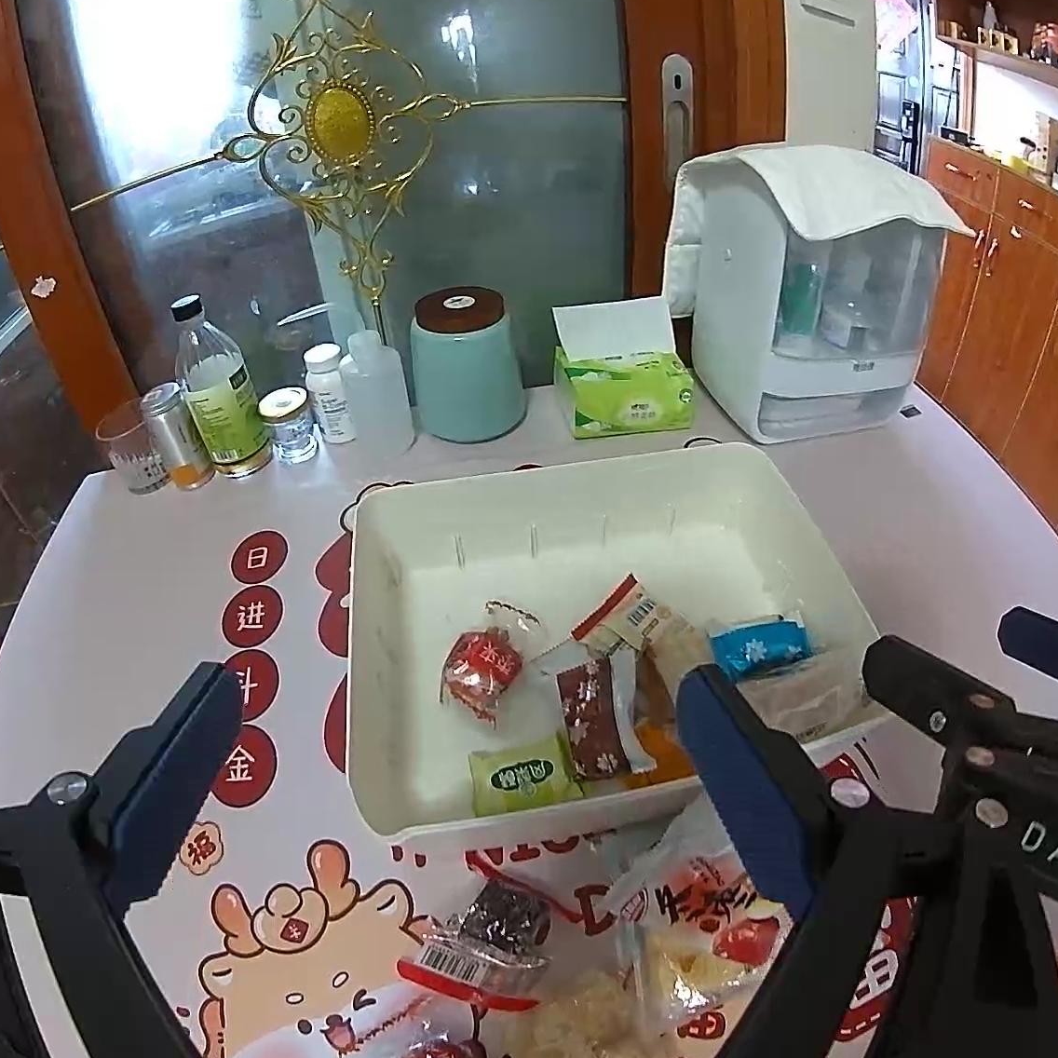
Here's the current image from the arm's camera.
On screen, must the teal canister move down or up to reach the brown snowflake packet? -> down
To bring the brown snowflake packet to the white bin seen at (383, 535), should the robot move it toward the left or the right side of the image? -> left
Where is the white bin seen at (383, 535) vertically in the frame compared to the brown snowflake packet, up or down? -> up
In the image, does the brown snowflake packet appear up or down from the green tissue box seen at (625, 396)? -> down
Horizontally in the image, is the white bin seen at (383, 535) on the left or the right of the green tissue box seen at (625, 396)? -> left
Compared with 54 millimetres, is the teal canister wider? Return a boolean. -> true
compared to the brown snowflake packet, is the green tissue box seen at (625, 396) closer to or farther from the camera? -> farther
